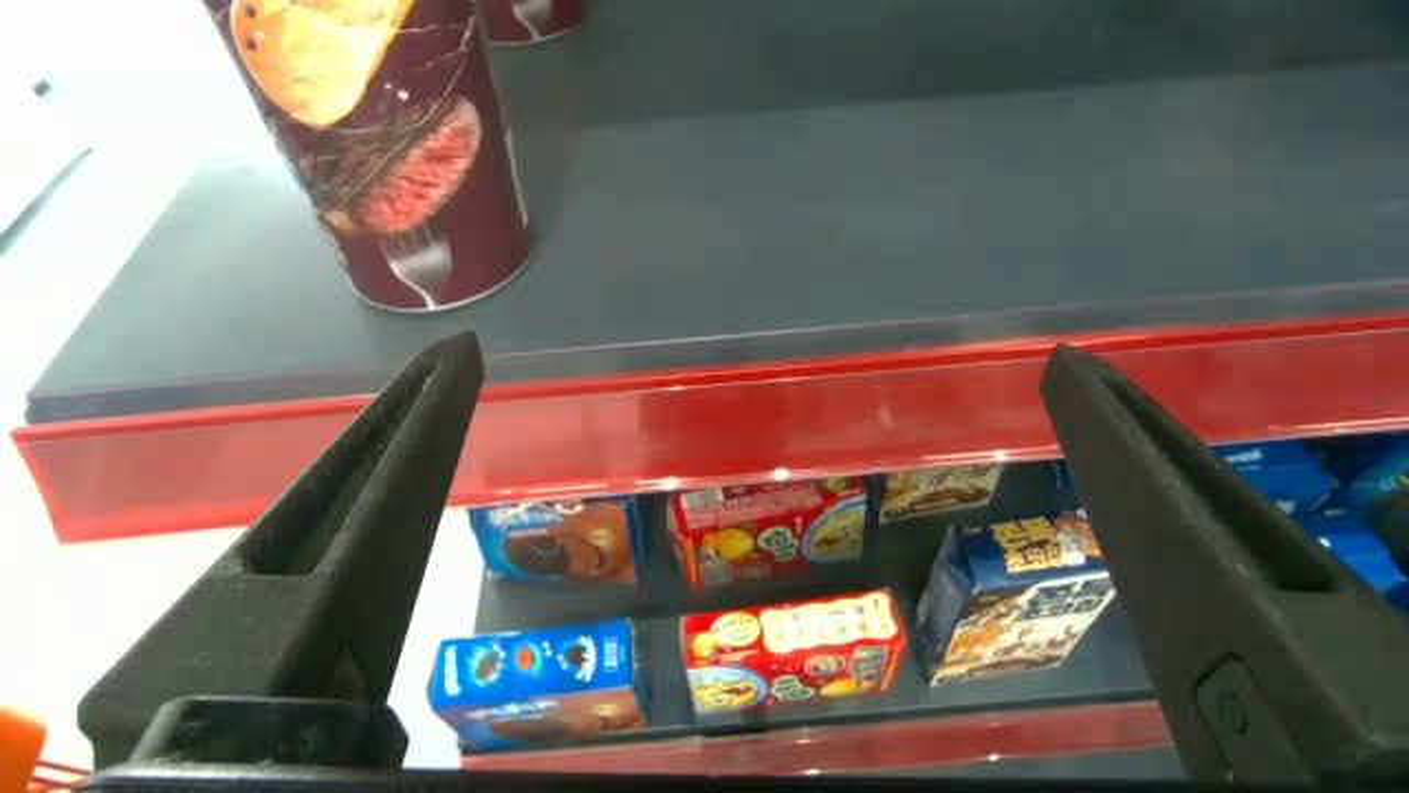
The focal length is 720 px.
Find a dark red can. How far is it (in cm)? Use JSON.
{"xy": [388, 144], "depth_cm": 19.3}
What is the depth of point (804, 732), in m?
0.527
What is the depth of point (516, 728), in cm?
49.4
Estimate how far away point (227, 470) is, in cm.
22.1
